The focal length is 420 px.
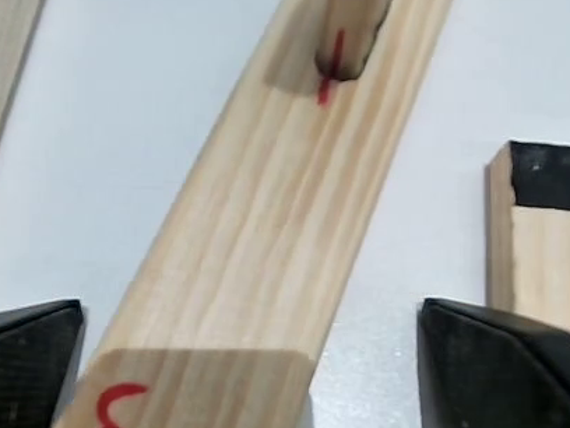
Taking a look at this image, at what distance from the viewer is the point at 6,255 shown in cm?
10.2

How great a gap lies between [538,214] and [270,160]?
60 mm

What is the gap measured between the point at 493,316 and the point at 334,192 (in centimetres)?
4.1

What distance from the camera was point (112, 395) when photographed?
0.07 meters

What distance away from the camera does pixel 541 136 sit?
0.396 ft

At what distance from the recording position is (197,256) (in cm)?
8.9

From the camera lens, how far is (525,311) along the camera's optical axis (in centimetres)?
8.9

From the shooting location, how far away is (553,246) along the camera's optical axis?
0.315 feet

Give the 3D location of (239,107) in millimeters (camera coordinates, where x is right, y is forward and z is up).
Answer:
(-11, 106, 25)

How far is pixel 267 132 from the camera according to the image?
103mm

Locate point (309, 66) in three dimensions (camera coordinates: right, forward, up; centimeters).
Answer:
(0.6, 11.1, 3.5)

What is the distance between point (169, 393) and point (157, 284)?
0.89 inches

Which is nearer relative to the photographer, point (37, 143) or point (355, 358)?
point (355, 358)

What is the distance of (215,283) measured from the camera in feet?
0.28

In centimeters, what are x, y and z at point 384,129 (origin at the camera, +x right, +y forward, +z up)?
(2.3, 10.6, 1.9)

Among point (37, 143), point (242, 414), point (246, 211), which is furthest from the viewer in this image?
point (37, 143)

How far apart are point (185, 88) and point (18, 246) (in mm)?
62

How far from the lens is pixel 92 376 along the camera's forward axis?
76 millimetres

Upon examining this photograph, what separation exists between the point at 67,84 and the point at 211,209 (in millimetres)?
67

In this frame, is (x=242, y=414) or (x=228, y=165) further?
(x=228, y=165)

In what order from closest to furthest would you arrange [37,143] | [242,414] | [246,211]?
[242,414], [246,211], [37,143]

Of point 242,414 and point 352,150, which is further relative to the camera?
point 352,150

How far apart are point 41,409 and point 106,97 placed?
8.6cm
